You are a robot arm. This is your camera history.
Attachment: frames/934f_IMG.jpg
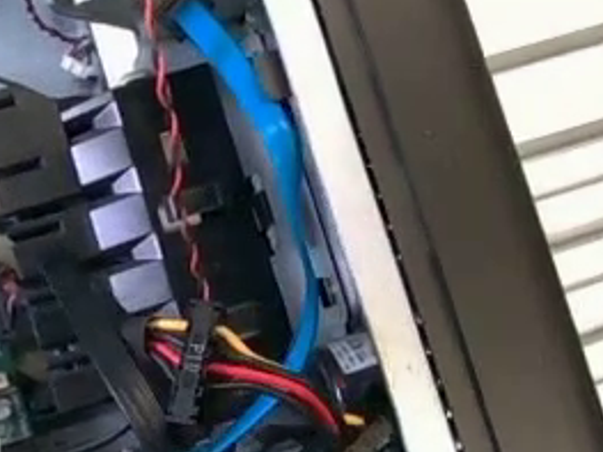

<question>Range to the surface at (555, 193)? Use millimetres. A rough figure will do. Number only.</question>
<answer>409</answer>
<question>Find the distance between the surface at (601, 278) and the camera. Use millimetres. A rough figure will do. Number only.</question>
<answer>407</answer>
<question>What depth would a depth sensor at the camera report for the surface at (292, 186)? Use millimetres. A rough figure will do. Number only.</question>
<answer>214</answer>
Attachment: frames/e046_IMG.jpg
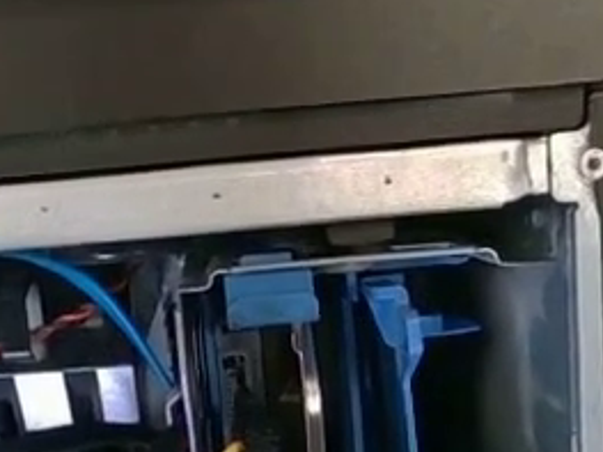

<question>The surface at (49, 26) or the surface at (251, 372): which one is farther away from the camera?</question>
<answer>surface at (251, 372)</answer>
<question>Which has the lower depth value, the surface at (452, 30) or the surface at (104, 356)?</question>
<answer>surface at (452, 30)</answer>
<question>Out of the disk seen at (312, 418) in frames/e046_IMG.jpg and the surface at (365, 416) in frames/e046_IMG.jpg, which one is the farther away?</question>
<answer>surface at (365, 416) in frames/e046_IMG.jpg</answer>
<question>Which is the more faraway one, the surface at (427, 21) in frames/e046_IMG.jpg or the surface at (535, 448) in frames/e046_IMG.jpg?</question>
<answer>surface at (535, 448) in frames/e046_IMG.jpg</answer>
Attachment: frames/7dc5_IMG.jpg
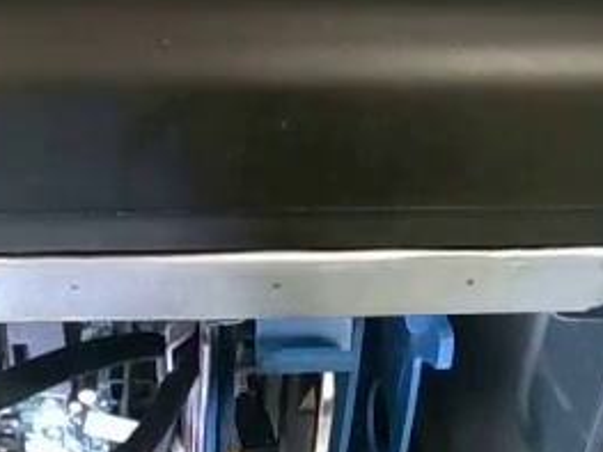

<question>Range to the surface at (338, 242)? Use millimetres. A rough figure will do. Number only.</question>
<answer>128</answer>
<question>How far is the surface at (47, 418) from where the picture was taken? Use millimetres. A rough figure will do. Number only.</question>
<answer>330</answer>
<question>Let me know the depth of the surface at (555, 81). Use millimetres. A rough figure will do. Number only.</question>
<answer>121</answer>
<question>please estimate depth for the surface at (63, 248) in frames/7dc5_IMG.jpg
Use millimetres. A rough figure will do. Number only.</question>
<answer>122</answer>
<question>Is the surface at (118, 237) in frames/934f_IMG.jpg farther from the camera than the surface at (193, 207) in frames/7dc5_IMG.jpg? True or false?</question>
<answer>true</answer>
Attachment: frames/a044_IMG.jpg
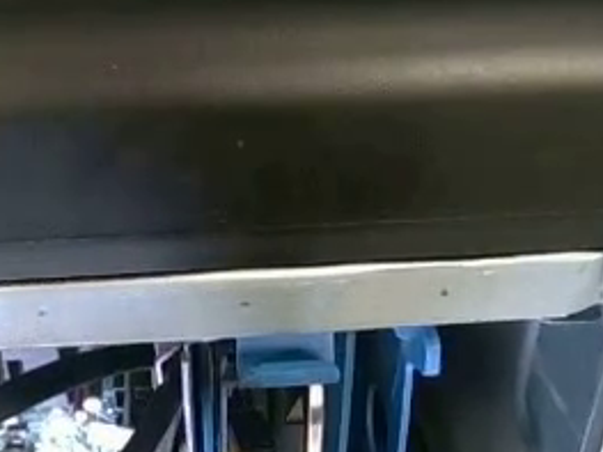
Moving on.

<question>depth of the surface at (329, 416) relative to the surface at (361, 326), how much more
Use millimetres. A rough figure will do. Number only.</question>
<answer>74</answer>
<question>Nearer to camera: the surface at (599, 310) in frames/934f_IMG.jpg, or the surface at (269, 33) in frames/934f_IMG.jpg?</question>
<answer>surface at (269, 33) in frames/934f_IMG.jpg</answer>
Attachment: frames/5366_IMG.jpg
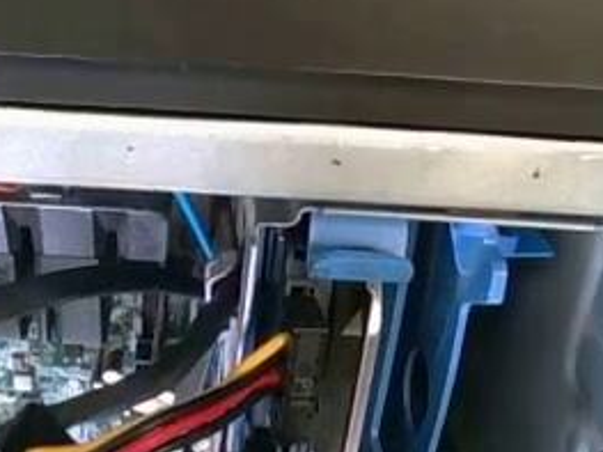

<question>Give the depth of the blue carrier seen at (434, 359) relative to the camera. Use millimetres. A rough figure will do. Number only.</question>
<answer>201</answer>
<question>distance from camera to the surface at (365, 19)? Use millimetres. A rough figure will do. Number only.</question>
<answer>119</answer>
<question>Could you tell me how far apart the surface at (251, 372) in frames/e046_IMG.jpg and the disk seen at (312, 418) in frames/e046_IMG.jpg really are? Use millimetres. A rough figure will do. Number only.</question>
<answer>17</answer>
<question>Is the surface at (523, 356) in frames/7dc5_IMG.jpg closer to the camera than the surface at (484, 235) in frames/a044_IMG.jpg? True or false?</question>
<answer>false</answer>
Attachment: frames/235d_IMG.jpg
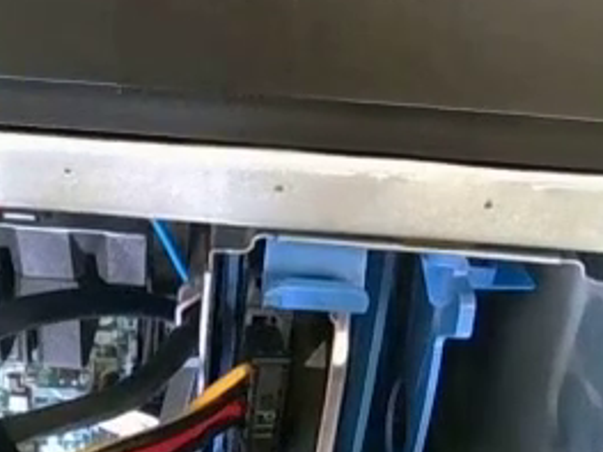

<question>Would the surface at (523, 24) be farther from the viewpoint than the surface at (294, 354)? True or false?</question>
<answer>false</answer>
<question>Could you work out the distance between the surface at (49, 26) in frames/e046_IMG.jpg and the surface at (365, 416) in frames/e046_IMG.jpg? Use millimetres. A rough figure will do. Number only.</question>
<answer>114</answer>
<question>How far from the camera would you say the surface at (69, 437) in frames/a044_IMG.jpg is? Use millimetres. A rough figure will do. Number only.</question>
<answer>332</answer>
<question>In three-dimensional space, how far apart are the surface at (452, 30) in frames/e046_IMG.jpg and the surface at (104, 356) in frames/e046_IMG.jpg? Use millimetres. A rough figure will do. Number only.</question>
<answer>116</answer>
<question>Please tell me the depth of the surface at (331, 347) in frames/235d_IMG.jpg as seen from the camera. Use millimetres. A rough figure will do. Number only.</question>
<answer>159</answer>
